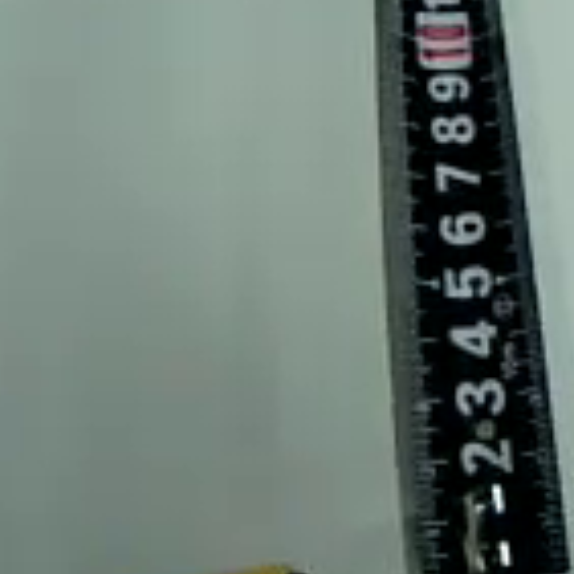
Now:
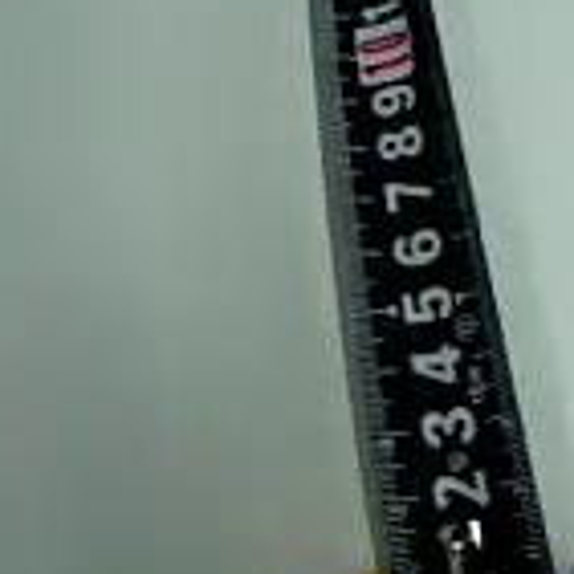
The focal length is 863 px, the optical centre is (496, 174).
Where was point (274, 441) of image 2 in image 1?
[308, 307]
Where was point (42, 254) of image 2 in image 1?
[106, 133]
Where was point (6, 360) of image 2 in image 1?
[64, 227]
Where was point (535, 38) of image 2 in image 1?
out of view
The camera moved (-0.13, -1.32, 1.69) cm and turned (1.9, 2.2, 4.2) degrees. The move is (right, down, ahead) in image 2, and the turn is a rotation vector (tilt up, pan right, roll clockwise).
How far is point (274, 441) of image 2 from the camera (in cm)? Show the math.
Same point in image 1: (308, 307)
Lens distortion: too large to triangulate
Estimated depth ~ 14.1 cm
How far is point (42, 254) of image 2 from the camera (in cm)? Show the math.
Same point in image 1: (106, 133)
Lens distortion: too large to triangulate
Estimated depth ~ 15.9 cm
